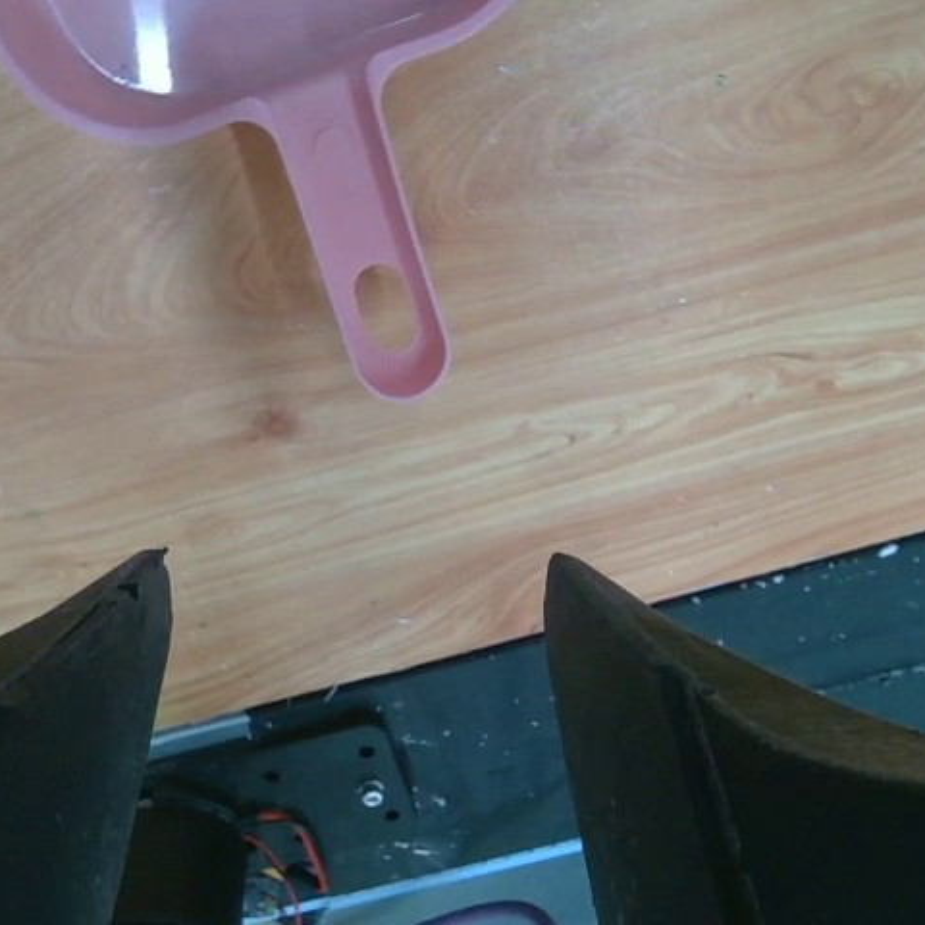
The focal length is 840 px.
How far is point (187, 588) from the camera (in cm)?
30.3
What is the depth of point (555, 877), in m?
0.386
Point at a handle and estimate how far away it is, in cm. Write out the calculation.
Pixel: (328, 126)
Opposite edges: (315, 252), (413, 224)
Apparent span = sqrt((413 - 315)^2 + (252 - 224)^2) = 102 px
True span: about 2.6 cm
Depth = focal length * true span / apparent span = 840 * 2.6 / 102 = 21.4 cm
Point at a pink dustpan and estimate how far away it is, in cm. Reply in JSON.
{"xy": [153, 72], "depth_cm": 22.0}
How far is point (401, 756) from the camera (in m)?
0.347
